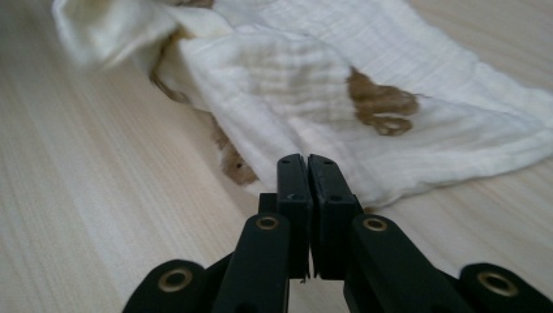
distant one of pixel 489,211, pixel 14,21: pixel 14,21
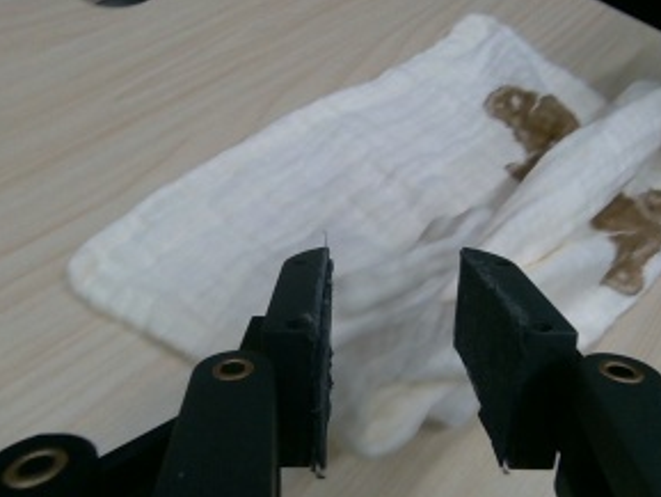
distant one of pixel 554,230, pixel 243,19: pixel 243,19
